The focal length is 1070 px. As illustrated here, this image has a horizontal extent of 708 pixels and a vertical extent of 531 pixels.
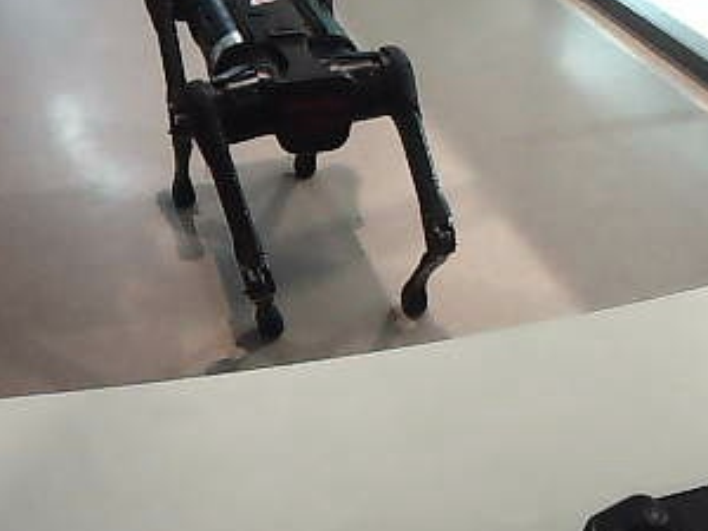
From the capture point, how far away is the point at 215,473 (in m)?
0.487

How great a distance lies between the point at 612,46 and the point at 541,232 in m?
0.992

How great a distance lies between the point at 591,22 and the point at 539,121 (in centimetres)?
67.3

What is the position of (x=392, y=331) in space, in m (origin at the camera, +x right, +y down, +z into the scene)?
(0.064, 0.108, 1.751)

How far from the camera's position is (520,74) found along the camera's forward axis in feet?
8.625

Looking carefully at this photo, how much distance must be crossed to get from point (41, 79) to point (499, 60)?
1.108 metres

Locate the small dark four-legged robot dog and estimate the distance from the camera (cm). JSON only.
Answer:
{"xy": [284, 93], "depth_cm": 147.6}

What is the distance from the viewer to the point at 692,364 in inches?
21.23

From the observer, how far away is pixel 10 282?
6.237ft

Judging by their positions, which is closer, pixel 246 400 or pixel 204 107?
pixel 246 400

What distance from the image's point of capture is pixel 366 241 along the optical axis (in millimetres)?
1987

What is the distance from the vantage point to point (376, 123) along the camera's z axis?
2.408 metres

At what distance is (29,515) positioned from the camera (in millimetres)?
469

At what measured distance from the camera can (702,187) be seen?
2.139 metres

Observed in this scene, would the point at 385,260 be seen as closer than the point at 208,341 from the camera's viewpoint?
No

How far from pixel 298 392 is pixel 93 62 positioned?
2320mm

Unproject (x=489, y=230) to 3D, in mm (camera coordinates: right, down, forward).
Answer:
(256, -67, 2010)

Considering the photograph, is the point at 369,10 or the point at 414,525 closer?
the point at 414,525
